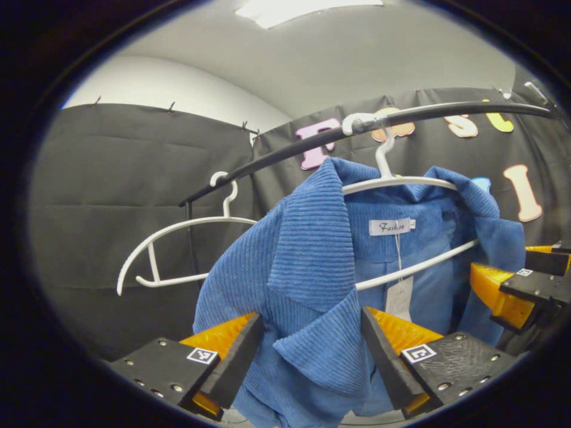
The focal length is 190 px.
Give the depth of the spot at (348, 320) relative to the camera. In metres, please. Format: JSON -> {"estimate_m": 0.110}
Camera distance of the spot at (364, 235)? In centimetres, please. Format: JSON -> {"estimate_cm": 16.7}
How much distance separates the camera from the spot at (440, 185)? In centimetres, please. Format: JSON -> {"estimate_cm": 15.8}
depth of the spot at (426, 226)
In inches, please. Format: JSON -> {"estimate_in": 6.9}
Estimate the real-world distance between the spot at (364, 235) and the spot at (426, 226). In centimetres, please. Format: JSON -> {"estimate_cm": 8.7}
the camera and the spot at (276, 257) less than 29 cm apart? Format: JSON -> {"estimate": true}
